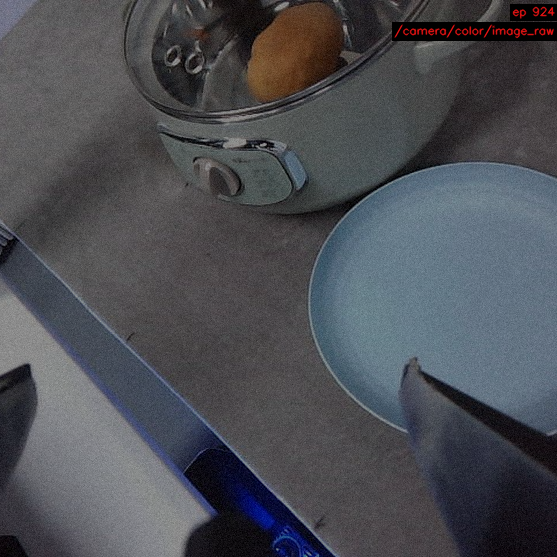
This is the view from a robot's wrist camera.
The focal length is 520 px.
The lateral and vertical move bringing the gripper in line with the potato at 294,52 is 2.2in to the right and 3.4in up.
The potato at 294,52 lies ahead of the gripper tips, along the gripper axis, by 11.9in.
